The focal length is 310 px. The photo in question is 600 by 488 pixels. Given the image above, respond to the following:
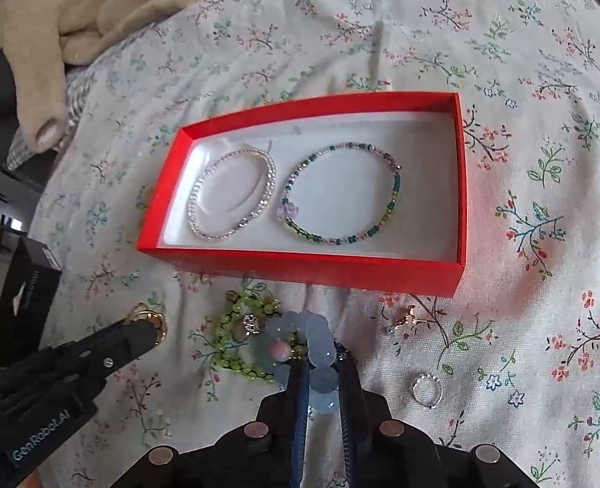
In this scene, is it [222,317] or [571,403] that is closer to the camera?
[571,403]

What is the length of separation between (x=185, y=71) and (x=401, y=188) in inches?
15.06

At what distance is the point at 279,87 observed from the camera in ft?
0.876

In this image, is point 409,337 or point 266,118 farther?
point 266,118

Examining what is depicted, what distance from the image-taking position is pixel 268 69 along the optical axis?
0.984ft

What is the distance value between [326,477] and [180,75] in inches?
18.60

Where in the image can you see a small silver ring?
[427,390]

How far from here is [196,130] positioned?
0.671 ft

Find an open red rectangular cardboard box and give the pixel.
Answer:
(304,266)

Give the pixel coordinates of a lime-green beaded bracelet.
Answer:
(237,337)

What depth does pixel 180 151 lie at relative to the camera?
20.5 centimetres

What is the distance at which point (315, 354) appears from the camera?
0.411 ft

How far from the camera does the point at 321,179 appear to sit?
0.167m

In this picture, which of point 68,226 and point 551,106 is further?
point 68,226

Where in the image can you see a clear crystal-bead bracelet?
(232, 193)

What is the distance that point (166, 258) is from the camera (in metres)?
0.187

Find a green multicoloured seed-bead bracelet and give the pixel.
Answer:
[342,195]

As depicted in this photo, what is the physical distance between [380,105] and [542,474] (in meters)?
0.221

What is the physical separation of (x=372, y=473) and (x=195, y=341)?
0.171 m

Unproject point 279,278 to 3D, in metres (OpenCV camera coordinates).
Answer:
(-0.013, 0.021, 0.186)

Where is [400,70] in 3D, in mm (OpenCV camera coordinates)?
(78, -147, 221)

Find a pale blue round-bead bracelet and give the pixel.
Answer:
(312, 340)

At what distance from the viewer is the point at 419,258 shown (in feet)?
0.415
